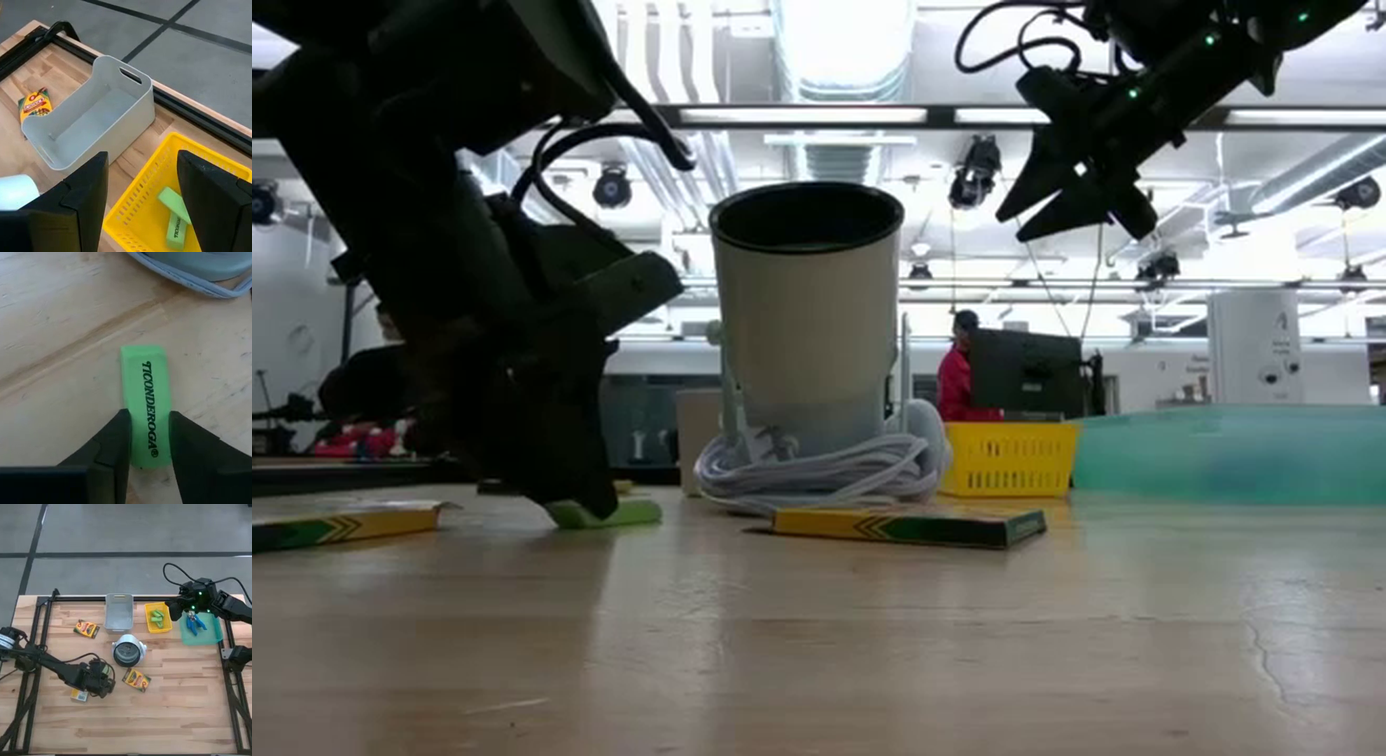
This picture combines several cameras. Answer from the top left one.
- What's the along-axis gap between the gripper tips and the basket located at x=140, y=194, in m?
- Still 0.153 m.
